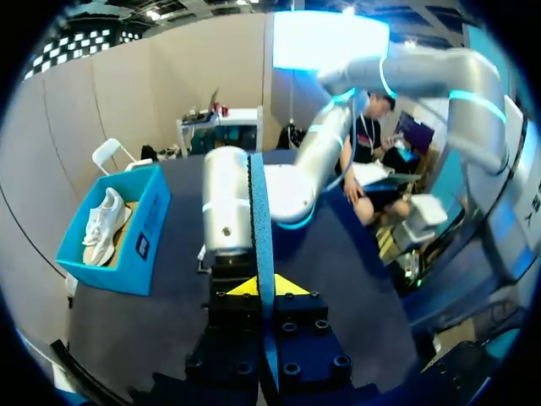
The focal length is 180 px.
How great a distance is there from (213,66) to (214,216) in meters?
2.07

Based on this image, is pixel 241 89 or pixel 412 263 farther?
pixel 241 89

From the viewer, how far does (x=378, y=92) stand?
28.7cm

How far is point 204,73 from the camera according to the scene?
153.6 centimetres

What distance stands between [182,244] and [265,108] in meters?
1.87

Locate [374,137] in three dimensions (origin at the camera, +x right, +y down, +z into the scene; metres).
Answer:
(0.807, -0.535, 1.129)

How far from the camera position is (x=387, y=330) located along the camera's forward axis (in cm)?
28.8

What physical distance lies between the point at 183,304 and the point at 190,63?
7.517 ft

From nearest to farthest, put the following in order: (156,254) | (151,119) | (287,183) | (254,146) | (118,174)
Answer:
(287,183), (156,254), (118,174), (254,146), (151,119)

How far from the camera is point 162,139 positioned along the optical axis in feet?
6.89

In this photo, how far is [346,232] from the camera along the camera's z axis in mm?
513

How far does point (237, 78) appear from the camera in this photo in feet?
5.25

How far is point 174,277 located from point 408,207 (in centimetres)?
132.8

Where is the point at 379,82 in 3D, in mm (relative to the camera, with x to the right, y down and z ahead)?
(229, -259, 251)

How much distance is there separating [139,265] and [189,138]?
1638 mm

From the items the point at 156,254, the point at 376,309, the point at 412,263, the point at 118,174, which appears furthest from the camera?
the point at 412,263

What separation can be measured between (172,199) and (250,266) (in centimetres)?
45.0

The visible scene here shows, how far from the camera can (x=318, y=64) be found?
1.17 meters

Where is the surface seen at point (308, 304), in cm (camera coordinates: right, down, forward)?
(2.0, 4.8, 7.8)

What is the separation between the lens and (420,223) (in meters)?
1.07

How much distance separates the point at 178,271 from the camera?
393 mm

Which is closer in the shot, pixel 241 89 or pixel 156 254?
pixel 156 254

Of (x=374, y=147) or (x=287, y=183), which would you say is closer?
(x=287, y=183)
